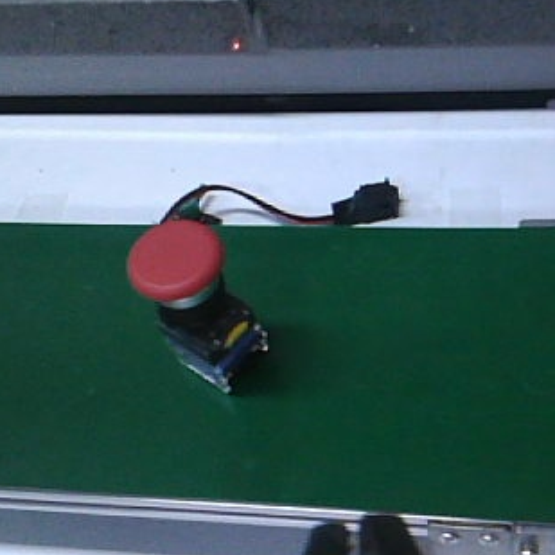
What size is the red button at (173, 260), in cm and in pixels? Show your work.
Real size: about 3.7 cm
Edges: (128, 260), (221, 260)
Size in the image = 221 - 128 = 93 px
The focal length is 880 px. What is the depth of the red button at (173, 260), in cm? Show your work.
Distance from the camera = focal length * real size / size in the image = 880 * 3.7 / 93 = 35.0 cm
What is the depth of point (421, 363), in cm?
38.5
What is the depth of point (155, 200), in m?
0.556
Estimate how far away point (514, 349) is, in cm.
38.2
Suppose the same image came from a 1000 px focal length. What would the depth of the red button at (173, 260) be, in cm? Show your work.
Distance from the camera = focal length * real size / size in the image = 1000 * 3.7 / 93 = 39.8 cm
